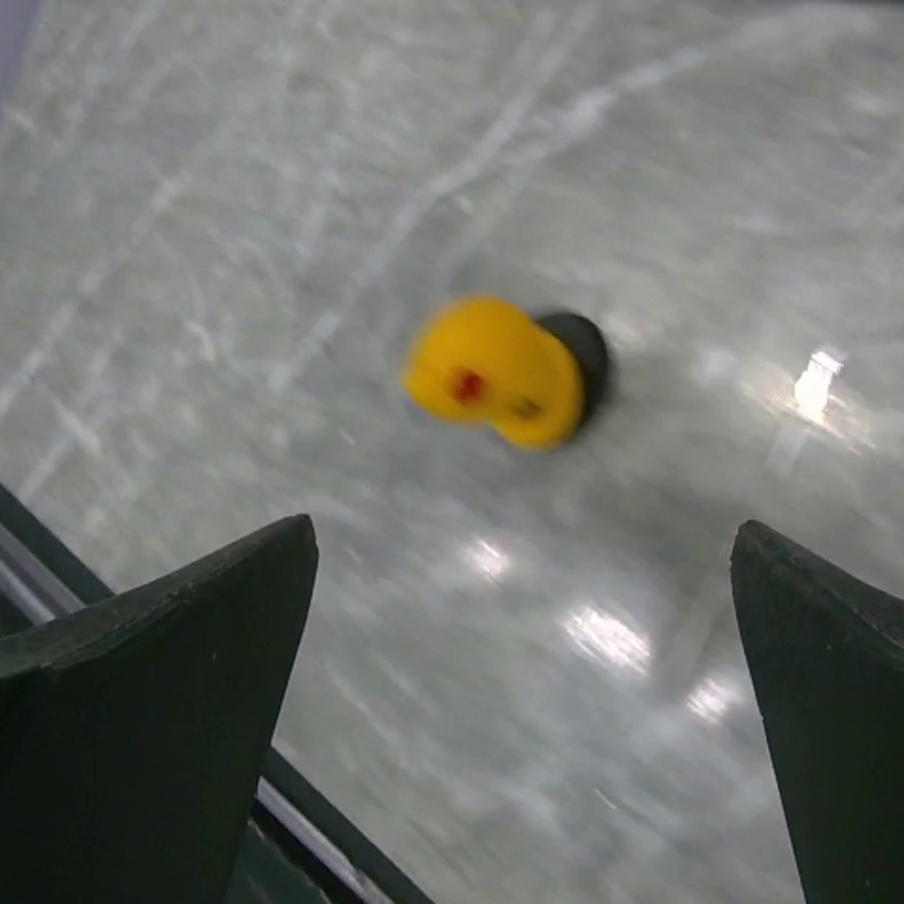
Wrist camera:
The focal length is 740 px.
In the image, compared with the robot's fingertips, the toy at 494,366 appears higher.
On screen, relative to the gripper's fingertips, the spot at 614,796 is lower.
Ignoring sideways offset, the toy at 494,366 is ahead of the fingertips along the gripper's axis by 61 mm.
